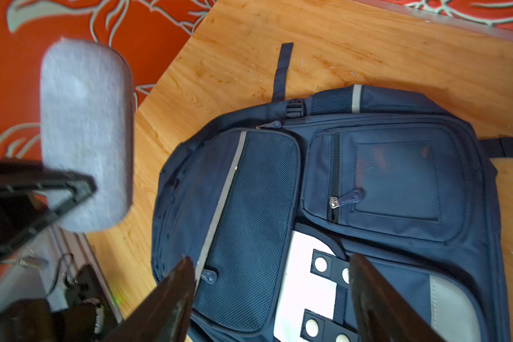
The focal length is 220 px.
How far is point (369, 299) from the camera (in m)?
0.074
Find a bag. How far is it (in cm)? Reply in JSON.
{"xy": [302, 183], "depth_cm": 29.3}
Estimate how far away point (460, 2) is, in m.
0.346
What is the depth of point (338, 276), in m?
0.243
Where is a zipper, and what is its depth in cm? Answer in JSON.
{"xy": [334, 187], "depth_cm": 28.1}
